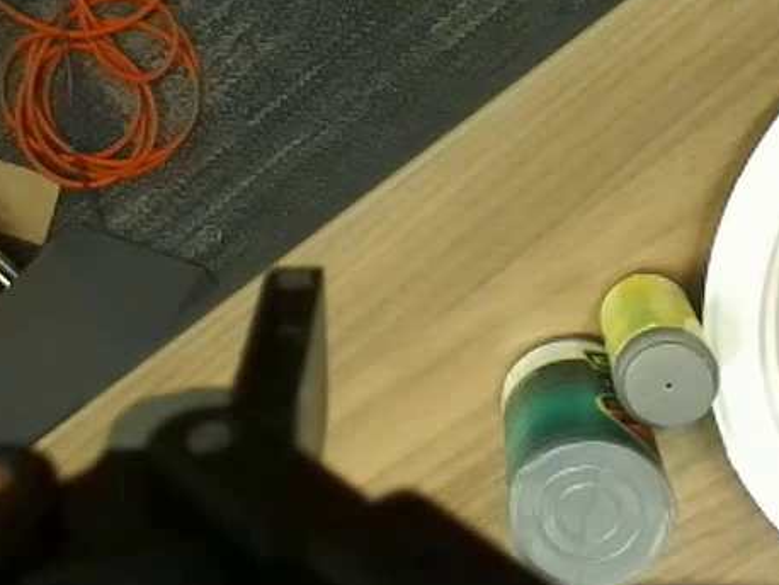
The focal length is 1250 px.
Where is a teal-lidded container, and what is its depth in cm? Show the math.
Location: (585, 477)
Edge pixels: (507, 468), (658, 459)
Size in pixels = sqrt((658 - 507)^2 + (468 - 459)^2) = 151 px
Actual size: about 4.0 cm
Distance = focal length * actual size / size in pixels = 1250 * 4.0 / 151 = 33.1 cm
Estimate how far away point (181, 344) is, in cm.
39.4
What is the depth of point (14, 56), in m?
1.467
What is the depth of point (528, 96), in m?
0.370
